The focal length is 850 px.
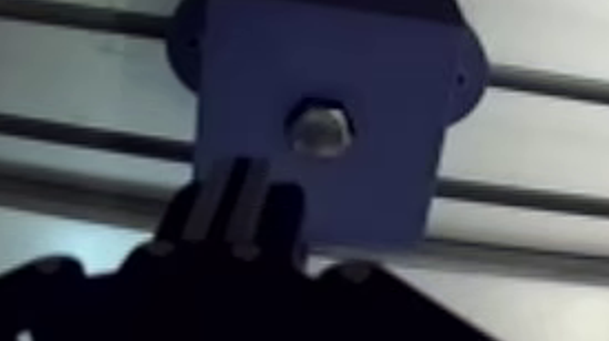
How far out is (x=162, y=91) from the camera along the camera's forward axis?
0.32 meters

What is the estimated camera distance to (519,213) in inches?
13.44

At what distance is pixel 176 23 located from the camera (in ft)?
0.99

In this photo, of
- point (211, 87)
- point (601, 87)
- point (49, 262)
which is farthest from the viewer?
point (601, 87)

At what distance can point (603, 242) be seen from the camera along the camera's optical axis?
0.35m

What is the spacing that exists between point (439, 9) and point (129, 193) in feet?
0.53

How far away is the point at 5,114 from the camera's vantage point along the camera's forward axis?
0.33m

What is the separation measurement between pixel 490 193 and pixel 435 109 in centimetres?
10.6

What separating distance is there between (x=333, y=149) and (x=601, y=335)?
0.584ft

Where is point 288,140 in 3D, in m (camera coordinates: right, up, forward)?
(-0.004, 0.009, 0.251)

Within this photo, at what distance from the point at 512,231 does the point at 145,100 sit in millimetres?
158

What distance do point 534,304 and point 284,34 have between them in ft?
0.58

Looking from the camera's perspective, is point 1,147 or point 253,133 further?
point 1,147

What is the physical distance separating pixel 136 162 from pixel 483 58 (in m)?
0.14

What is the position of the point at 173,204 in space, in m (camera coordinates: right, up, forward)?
(-0.025, -0.007, 0.164)

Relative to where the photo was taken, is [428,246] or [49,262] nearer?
[49,262]

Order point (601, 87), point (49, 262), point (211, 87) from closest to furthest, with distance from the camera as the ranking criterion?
point (49, 262) < point (211, 87) < point (601, 87)

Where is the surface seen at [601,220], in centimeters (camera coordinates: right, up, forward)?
(12.4, -2.2, 34.1)

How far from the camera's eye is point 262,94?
24.8 cm

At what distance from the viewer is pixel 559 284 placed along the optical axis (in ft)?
1.12

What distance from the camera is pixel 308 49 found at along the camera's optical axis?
9.50 inches

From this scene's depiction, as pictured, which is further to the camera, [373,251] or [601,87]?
[373,251]

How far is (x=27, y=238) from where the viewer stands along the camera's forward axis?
34.3 cm
